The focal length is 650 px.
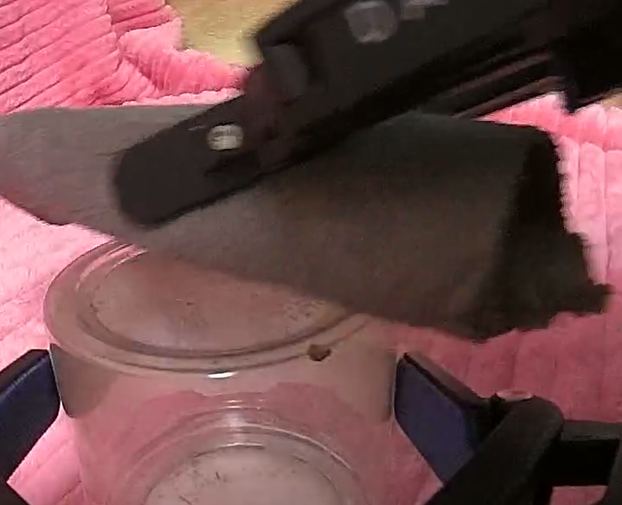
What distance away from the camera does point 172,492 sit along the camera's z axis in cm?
11.9

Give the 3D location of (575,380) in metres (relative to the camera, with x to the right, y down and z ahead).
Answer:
(0.107, 0.051, 0.244)

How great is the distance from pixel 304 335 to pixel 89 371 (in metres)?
0.04

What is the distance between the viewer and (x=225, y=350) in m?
0.12

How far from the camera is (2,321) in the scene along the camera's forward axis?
11.92 inches

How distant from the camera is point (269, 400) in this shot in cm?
11.6

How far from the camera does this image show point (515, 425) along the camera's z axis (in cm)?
9.3

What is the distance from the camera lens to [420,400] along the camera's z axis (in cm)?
12.5

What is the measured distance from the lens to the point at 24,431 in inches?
4.54

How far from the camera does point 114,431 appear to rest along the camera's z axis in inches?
4.63

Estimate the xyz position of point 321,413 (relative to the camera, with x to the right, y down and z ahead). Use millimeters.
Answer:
(2, 31, 122)

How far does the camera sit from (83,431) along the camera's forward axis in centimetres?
12.3

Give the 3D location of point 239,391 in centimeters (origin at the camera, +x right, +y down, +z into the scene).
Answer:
(-1.2, 2.5, 11.3)
